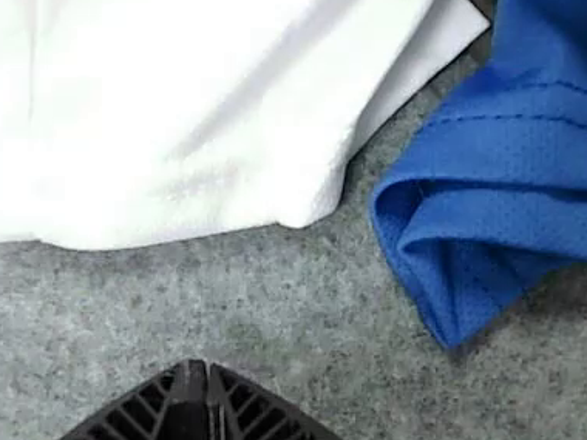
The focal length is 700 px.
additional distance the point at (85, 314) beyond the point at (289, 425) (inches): 1
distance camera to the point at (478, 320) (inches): 5
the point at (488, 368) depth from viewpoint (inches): 5
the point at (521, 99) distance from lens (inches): 5
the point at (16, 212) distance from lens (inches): 5
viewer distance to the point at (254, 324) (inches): 5
